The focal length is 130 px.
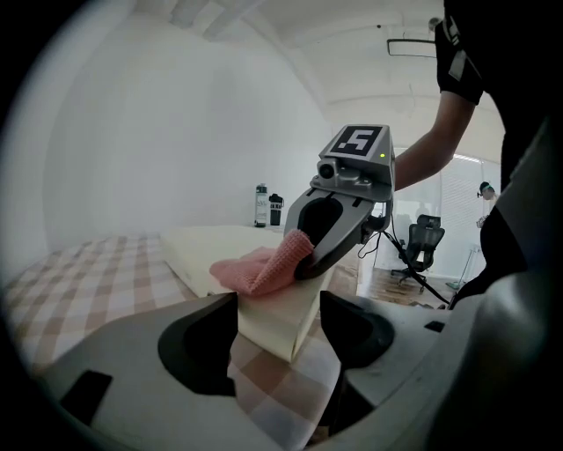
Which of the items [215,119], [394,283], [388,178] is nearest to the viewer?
[388,178]

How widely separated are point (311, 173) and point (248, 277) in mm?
1657

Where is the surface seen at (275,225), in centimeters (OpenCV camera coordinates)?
(-4.2, 0.5, 93.8)

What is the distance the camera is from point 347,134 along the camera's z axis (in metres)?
0.141

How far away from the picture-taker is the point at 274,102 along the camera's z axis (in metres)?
0.825

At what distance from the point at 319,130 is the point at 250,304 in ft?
7.120

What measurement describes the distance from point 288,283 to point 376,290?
2330 mm

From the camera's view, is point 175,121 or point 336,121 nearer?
point 175,121

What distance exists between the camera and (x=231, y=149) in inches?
25.44

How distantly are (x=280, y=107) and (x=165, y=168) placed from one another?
100.3 cm

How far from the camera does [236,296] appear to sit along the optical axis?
0.095m

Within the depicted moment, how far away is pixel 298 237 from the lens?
0.083 metres

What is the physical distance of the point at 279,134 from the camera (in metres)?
0.950

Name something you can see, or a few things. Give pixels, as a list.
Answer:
- office chair (424, 249)

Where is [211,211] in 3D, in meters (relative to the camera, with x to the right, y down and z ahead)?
(-0.350, -0.067, 0.616)

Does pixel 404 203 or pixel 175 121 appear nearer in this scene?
pixel 175 121

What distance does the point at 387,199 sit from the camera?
0.113 meters

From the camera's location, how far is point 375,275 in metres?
2.185
